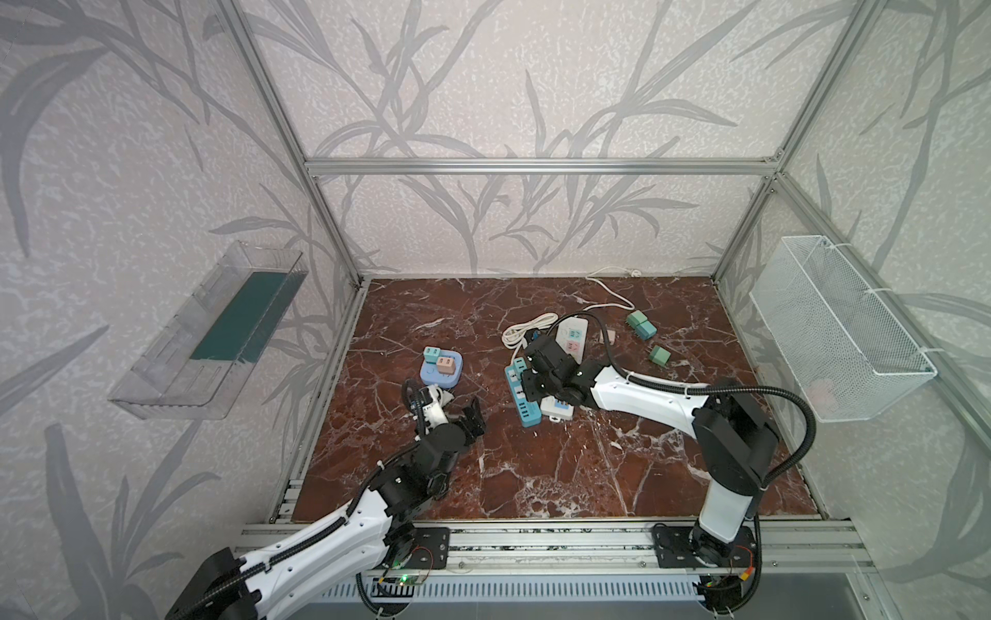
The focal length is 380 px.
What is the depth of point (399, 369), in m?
1.033
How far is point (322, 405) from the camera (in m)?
0.987
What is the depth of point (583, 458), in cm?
87.9
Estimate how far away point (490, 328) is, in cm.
112.0
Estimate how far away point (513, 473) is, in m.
0.857
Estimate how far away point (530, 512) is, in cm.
80.4
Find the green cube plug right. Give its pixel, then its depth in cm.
(659, 355), 103.4 cm
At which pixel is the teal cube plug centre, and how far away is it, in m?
(431, 354), 0.972 m
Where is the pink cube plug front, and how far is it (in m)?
(446, 366), 0.951 m
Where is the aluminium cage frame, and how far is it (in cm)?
(310, 168), 96.4 cm
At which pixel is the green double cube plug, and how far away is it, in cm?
(642, 326), 109.0 cm
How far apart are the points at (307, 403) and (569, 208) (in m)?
0.900
